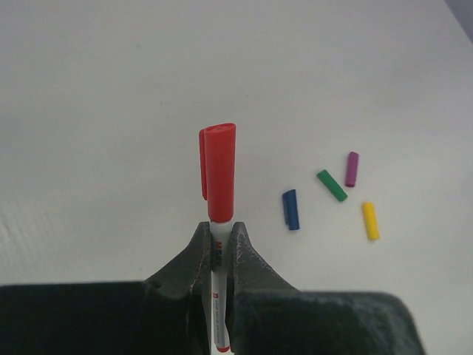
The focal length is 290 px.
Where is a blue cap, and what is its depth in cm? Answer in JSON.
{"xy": [290, 201], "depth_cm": 29.5}
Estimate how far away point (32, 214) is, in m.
0.229
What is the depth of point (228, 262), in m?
0.124
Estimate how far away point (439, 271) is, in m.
0.338
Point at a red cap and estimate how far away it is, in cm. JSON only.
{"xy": [216, 138], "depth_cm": 10.5}
